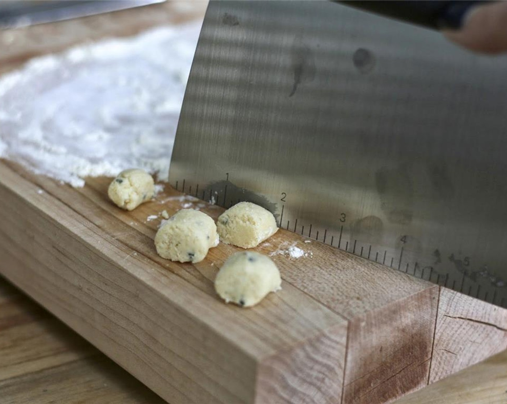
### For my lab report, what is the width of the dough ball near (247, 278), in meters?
It's about 0.022 meters across.

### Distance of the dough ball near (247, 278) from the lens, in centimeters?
39.9 centimeters.

